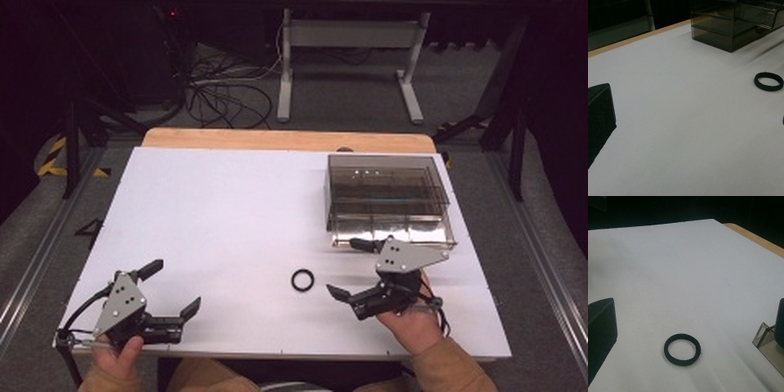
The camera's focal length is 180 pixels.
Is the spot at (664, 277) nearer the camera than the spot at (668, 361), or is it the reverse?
the spot at (668, 361)
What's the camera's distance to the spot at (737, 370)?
21.7 centimetres
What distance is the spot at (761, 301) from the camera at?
32.3 centimetres
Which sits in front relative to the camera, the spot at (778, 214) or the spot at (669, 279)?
the spot at (669, 279)
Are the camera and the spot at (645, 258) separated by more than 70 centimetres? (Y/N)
N
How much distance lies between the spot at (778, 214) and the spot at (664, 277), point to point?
178.7 centimetres
